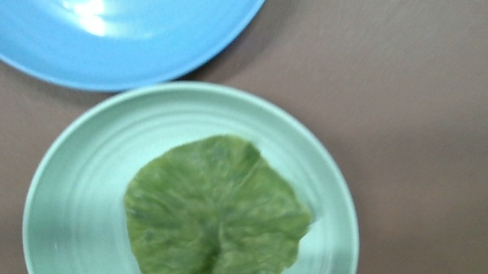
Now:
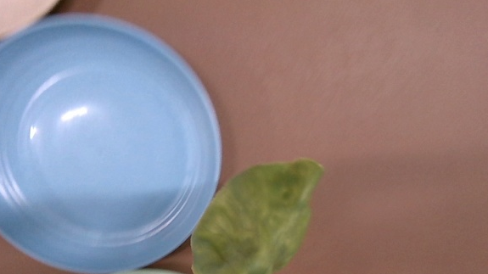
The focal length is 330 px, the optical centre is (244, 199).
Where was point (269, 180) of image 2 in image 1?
moved
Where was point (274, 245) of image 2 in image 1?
moved
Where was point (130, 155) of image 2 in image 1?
out of view
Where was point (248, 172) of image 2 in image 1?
moved
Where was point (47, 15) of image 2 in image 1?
out of view
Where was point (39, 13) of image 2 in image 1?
out of view
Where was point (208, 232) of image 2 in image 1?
moved
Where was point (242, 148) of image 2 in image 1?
out of view
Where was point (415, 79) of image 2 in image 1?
out of view
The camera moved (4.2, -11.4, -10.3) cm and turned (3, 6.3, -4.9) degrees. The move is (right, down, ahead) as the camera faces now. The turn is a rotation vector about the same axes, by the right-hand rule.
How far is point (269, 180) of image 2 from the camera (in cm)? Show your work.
Match in image 1: it moved, so can't triangulate
Estimated depth ≈ 14.6 cm
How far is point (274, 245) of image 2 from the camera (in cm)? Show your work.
Match in image 1: it moved, so can't triangulate
Estimated depth ≈ 14.4 cm
